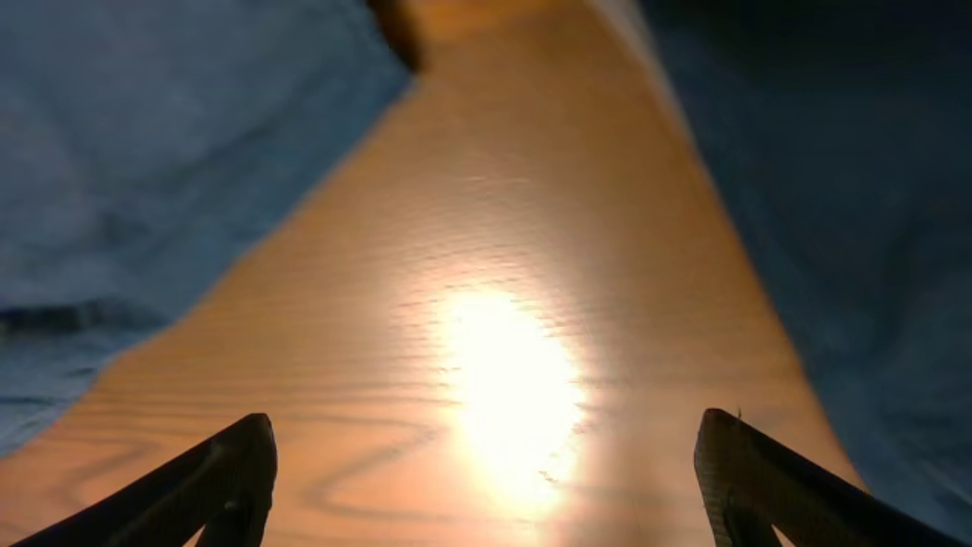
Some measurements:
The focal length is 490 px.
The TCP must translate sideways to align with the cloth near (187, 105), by 13 cm left.
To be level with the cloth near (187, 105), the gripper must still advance 16 cm.
